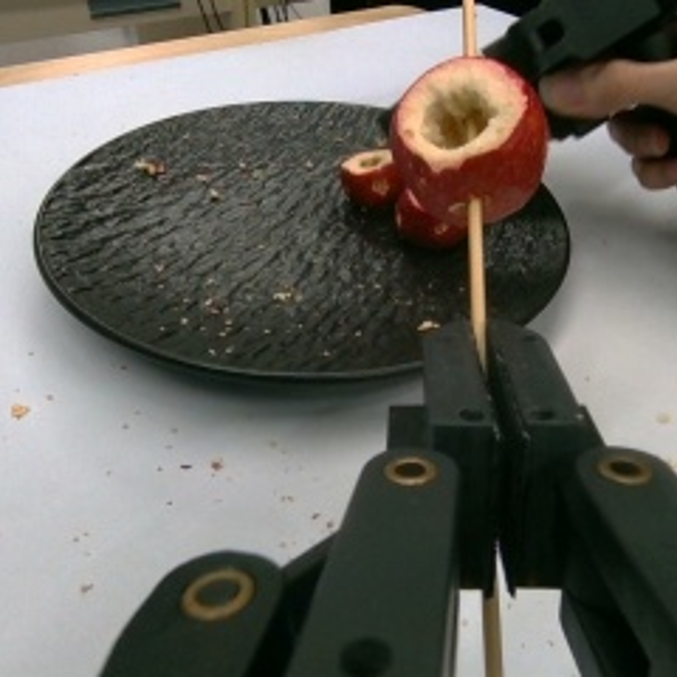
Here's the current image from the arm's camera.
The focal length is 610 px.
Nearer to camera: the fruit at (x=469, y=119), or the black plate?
the fruit
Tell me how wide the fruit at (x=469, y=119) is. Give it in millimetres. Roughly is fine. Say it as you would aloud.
twenty-nine millimetres
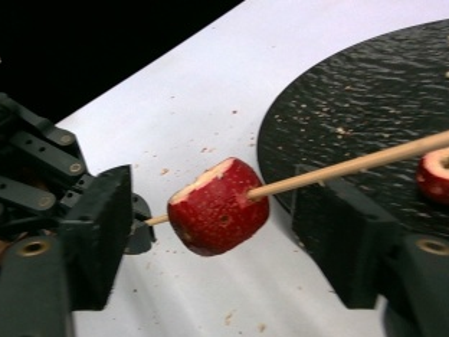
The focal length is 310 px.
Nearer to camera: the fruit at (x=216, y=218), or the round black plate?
the fruit
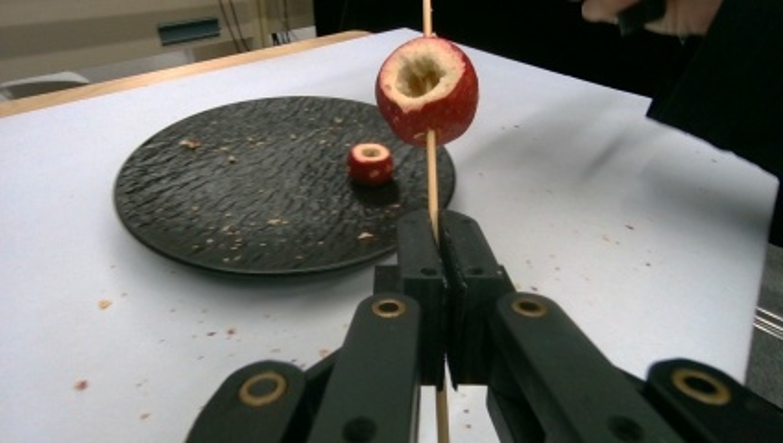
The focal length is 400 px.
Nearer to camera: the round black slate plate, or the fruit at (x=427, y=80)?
the fruit
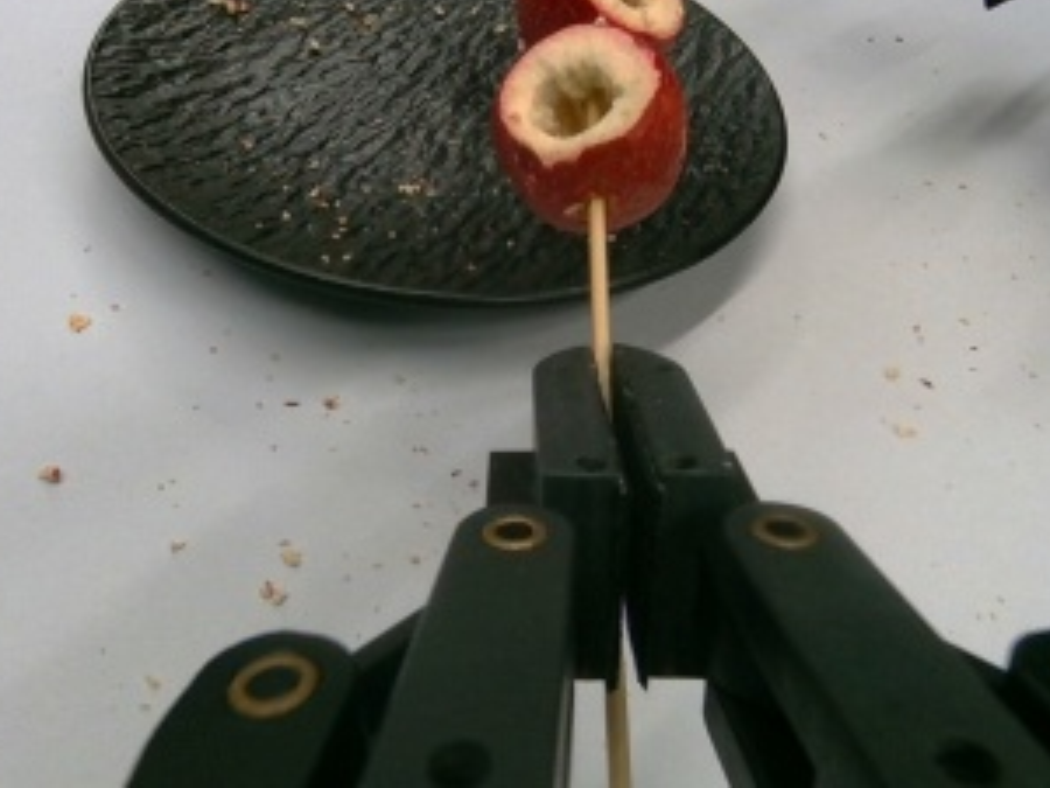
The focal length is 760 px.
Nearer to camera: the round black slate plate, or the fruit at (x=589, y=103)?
the fruit
